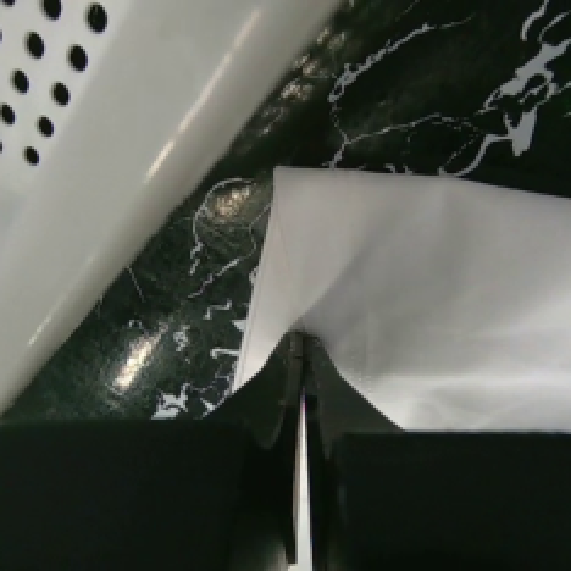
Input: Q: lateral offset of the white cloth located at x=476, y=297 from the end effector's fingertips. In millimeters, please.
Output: Looks like 47 millimetres to the right.
